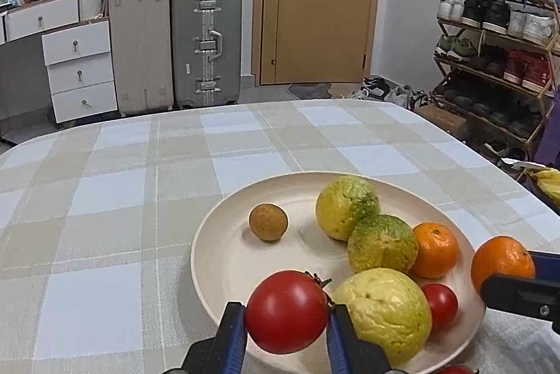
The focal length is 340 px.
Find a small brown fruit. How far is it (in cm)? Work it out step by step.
Pixel: (268, 222)
Edges: (251, 211), (284, 233)
Span in the image = √((284 − 251)² + (233 − 211)²) = 40 px
True span ≈ 3.4 cm
Depth = focal length × true span ÷ span in the image = 340 × 3.4 ÷ 40 = 28.9 cm
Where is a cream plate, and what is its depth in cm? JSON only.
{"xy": [229, 258], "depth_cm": 27.8}
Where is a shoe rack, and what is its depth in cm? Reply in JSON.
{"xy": [496, 41], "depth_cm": 155.2}
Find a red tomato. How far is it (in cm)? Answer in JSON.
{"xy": [441, 304], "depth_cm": 21.4}
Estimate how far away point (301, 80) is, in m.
3.190
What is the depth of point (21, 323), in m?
0.209
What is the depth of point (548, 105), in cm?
135.8
